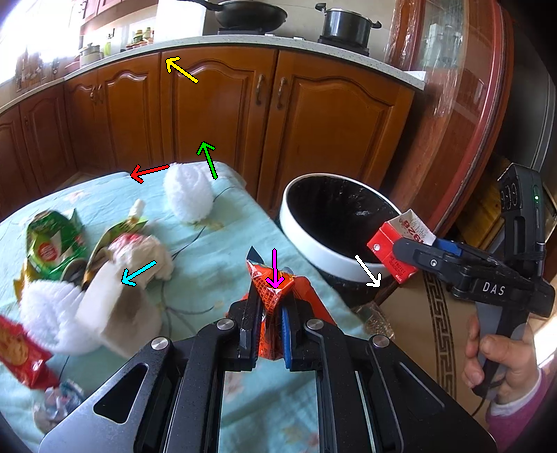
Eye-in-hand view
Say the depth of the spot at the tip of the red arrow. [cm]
roughly 32.5 centimetres
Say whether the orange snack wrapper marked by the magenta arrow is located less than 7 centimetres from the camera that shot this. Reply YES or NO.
NO
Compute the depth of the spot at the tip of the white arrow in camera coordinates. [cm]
roughly 23.8 centimetres
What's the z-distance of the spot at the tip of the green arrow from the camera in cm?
roughly 77.9 centimetres
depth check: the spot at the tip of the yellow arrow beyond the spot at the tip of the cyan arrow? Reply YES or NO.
YES
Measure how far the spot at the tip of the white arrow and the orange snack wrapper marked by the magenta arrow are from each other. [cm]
roughly 20.4 centimetres
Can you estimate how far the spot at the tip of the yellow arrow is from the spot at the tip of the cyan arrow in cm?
roughly 86.0 centimetres
